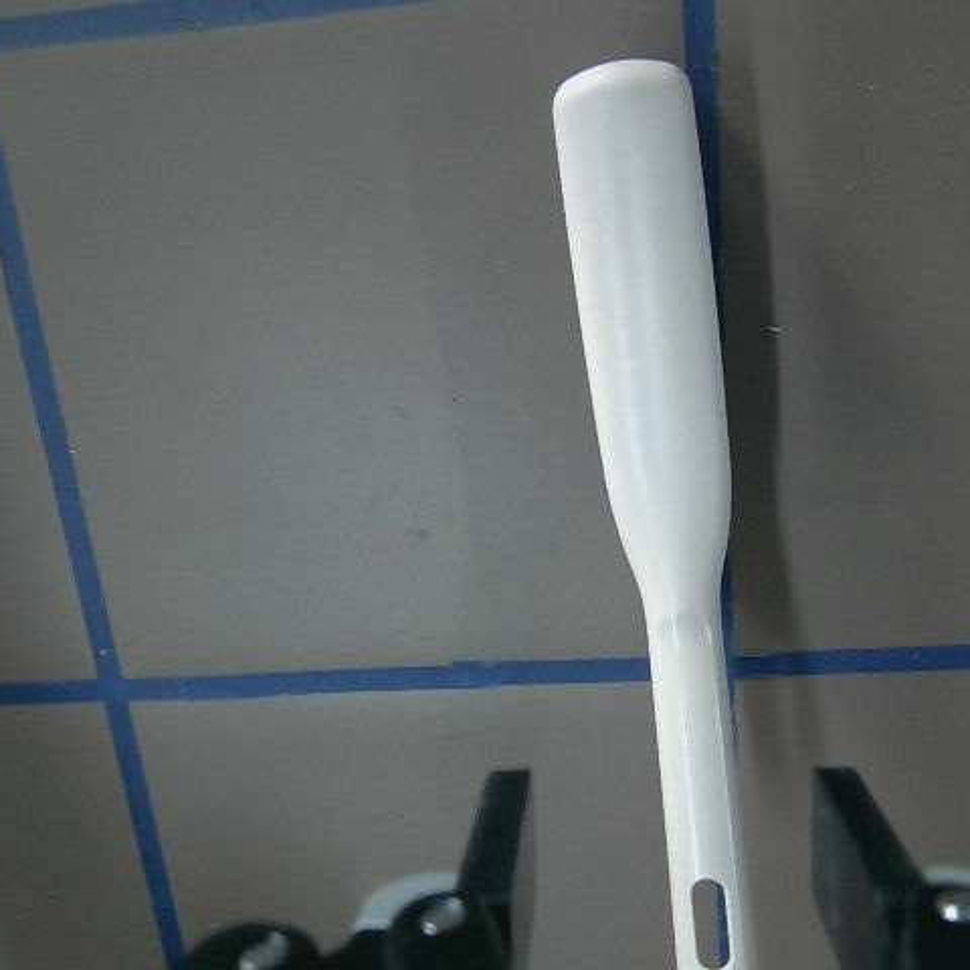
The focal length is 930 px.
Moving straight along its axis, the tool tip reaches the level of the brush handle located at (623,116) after 0.098 metres.
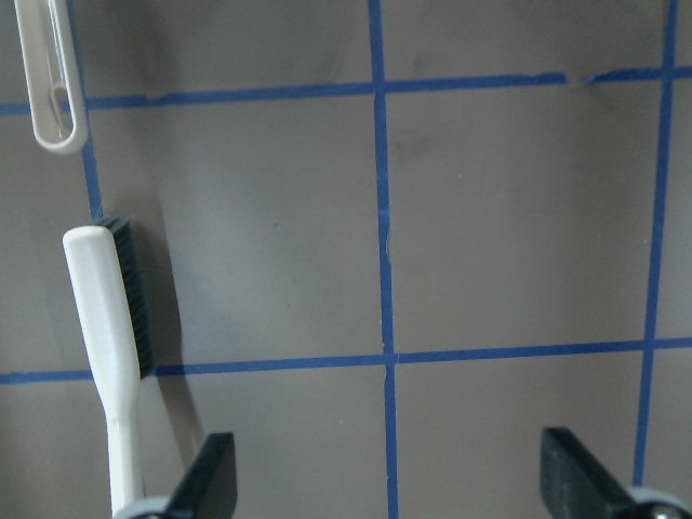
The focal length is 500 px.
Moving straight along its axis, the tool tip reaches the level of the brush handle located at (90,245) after 0.220 metres.
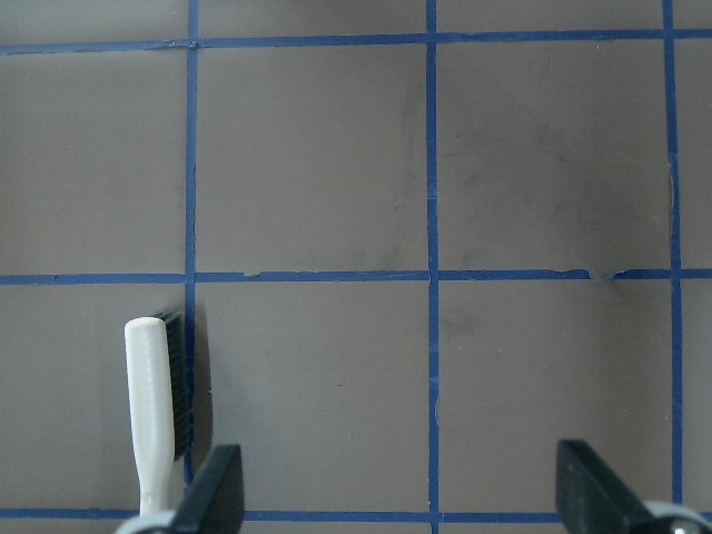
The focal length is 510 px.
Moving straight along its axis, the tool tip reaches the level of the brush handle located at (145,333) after 0.301 metres.
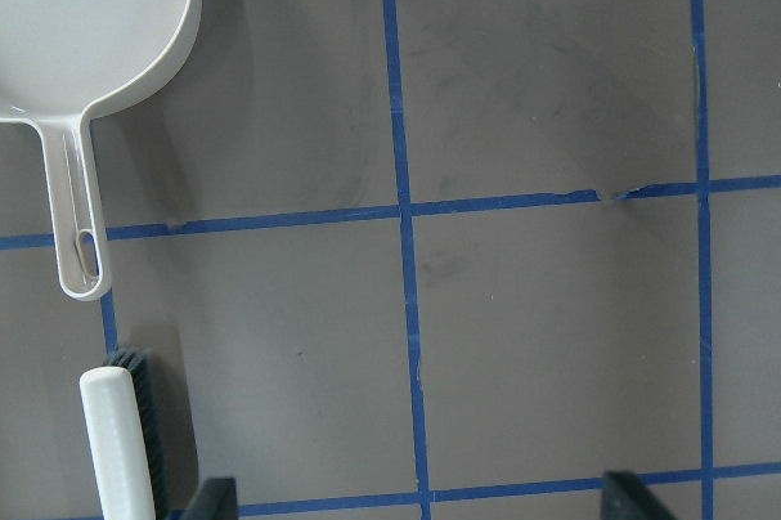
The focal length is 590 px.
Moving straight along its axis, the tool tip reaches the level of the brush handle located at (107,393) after 0.265 metres.
